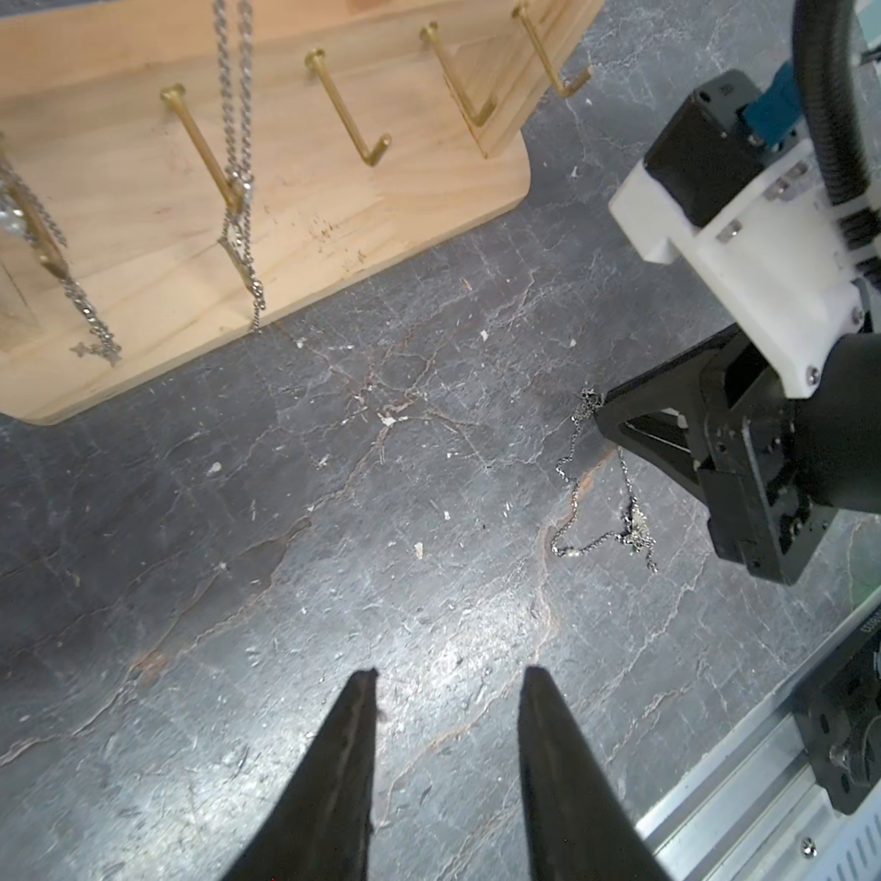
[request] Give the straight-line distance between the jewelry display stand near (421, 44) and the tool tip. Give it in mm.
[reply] 178 millimetres.
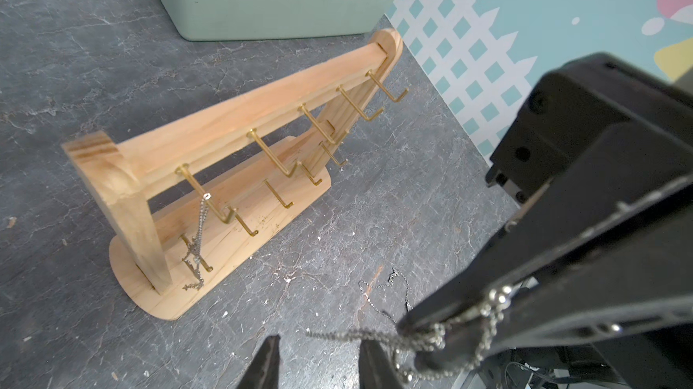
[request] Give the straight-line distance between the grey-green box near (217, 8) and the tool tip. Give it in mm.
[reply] 386 millimetres.
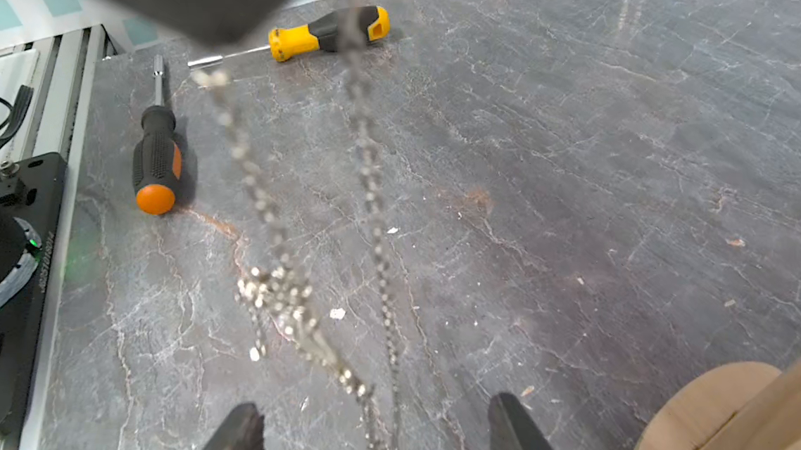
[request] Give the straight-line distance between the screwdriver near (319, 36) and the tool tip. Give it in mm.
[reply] 371 millimetres.
